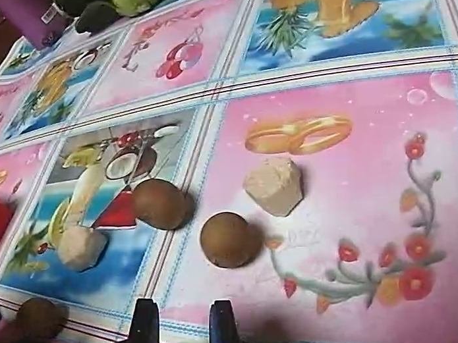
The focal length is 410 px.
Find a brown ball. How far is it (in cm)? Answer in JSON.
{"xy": [229, 240], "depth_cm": 14.7}
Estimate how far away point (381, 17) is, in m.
0.192
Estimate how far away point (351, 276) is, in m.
0.131
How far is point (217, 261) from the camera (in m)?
0.153
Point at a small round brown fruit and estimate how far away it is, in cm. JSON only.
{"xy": [39, 318], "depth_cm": 18.4}
